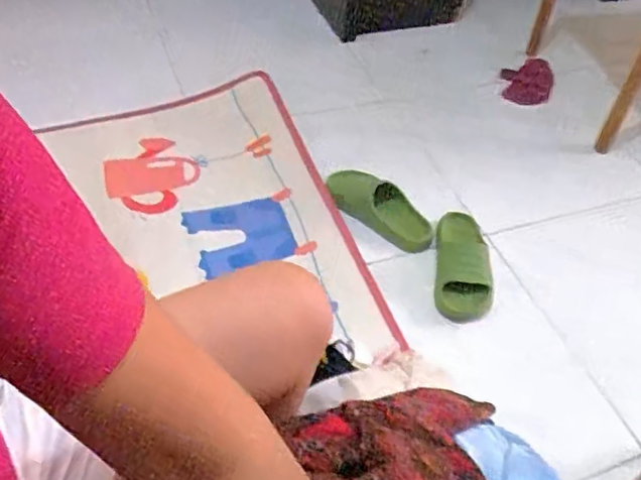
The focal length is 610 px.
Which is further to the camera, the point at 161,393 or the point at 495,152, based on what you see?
the point at 495,152

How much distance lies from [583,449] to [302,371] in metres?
0.64

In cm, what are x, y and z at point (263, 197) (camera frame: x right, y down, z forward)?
(-11.7, -8.8, 124.5)

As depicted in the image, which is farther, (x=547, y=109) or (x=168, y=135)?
(x=547, y=109)

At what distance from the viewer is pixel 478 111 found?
1626mm

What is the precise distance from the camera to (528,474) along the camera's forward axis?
704mm

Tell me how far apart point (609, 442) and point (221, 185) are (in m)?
0.86

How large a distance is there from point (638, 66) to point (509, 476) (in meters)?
1.15

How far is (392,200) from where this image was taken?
1196 mm

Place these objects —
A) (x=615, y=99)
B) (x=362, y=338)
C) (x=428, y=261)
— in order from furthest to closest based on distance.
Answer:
(x=615, y=99), (x=428, y=261), (x=362, y=338)

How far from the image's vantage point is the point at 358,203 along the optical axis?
4.015ft

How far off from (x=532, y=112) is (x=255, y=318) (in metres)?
1.15

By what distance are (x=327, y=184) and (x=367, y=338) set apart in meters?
0.37

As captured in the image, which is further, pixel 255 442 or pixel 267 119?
pixel 267 119

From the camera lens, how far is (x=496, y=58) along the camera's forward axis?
149.2cm

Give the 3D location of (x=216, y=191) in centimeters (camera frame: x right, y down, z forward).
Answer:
(-21.9, -10.3, 127.4)

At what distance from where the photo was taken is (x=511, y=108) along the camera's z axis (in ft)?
5.11

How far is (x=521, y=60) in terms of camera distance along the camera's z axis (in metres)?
1.46

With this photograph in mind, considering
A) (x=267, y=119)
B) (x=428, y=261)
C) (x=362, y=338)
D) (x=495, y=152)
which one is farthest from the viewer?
(x=495, y=152)

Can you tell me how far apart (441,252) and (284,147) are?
0.40 m

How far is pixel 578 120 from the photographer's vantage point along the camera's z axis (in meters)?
1.50

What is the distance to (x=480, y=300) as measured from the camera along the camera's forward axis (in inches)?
41.52

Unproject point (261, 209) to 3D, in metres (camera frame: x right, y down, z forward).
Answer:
(-0.119, -0.062, 1.218)
